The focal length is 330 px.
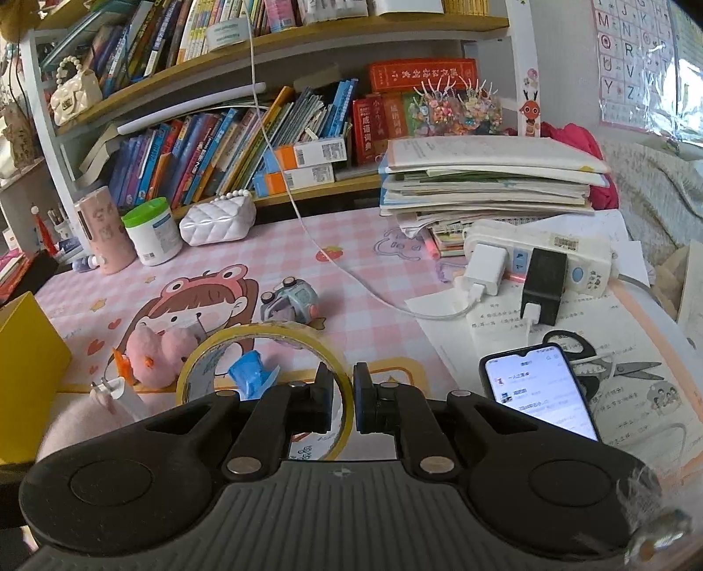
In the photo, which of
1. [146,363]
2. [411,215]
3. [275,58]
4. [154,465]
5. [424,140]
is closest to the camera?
[154,465]

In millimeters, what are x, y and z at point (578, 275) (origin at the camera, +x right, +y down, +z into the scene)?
(243, -18, 270)

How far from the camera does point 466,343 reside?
0.928ft

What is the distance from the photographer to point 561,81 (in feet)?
2.038

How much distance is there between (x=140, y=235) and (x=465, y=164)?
1.682 feet

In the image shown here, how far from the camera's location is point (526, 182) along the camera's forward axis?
1.071 feet

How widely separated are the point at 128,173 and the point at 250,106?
33.0 cm

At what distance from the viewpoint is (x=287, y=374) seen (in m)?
0.293

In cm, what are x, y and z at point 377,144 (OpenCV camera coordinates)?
(7.3, -29.3, 60.0)

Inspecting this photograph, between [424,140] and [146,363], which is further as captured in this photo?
[424,140]

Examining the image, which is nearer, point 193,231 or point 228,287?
point 228,287

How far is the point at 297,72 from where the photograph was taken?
1.797ft

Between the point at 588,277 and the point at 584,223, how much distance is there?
0.249 feet

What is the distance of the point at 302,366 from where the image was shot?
0.978ft

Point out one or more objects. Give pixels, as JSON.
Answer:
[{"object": "tape roll", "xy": [263, 346]}]

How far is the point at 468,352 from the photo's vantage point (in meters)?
0.275

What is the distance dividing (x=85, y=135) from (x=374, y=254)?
74.2cm

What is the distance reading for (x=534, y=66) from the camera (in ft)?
1.268
